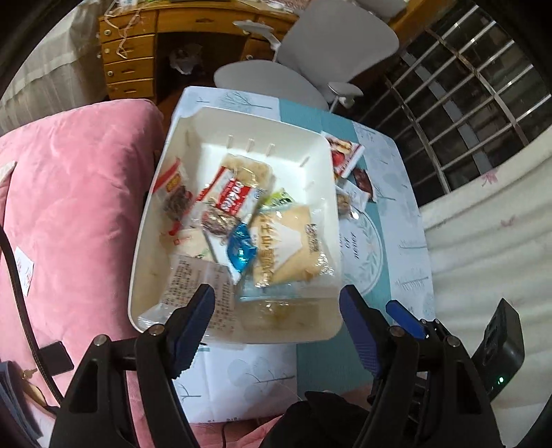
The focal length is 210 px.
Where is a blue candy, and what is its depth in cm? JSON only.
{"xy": [242, 250], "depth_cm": 25.9}
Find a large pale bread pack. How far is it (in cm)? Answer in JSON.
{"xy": [286, 245], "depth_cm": 27.1}
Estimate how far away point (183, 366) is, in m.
0.070
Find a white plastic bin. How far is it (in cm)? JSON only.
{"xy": [242, 117], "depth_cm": 29.5}
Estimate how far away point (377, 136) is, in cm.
55.9
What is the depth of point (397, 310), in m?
0.187
